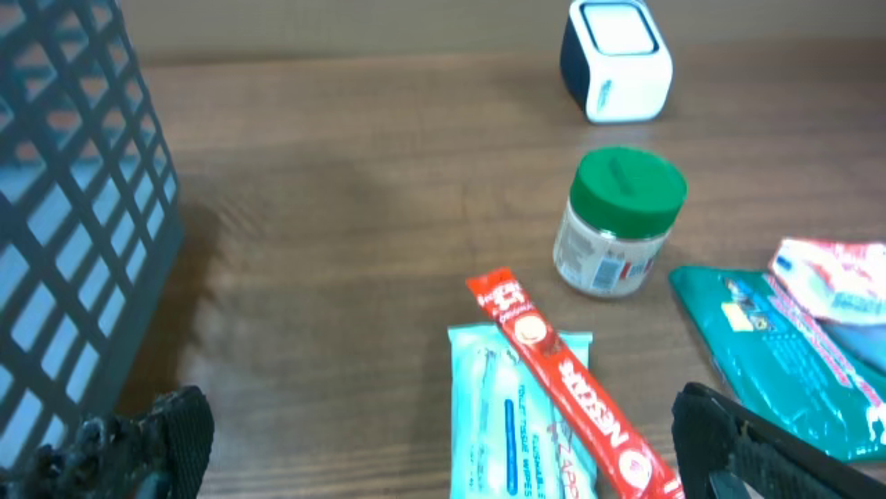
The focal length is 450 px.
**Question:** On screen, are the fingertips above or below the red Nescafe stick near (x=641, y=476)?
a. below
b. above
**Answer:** b

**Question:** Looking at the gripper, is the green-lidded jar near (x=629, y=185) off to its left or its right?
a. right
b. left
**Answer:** a

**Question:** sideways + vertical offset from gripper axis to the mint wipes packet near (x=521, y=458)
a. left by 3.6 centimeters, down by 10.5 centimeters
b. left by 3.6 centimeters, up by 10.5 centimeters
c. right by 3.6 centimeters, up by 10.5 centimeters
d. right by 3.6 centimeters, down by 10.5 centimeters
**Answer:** d

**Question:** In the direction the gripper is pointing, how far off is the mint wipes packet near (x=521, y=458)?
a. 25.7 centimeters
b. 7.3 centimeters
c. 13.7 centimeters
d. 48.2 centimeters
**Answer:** b

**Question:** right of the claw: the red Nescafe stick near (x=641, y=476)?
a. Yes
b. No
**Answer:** a

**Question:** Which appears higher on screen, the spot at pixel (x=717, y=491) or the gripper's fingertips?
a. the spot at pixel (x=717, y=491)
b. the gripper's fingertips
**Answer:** b

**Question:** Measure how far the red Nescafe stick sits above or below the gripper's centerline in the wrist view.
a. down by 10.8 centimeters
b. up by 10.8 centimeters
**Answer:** a

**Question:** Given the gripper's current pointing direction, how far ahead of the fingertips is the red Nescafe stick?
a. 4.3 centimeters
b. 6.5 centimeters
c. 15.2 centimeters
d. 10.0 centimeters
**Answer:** b

